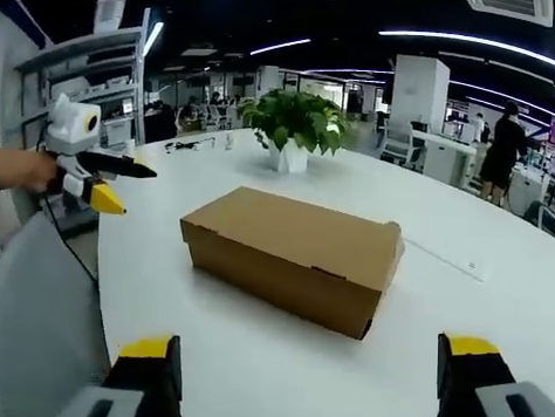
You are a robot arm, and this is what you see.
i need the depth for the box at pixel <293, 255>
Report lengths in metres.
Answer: 0.277 m
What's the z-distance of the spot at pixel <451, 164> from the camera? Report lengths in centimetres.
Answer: 247.2 cm
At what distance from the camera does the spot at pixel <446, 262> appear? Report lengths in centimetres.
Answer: 39.5 cm
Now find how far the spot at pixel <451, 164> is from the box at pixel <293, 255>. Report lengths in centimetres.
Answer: 310.9 cm
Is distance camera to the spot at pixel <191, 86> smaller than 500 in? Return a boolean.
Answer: true
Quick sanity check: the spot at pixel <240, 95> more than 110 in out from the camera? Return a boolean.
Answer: true
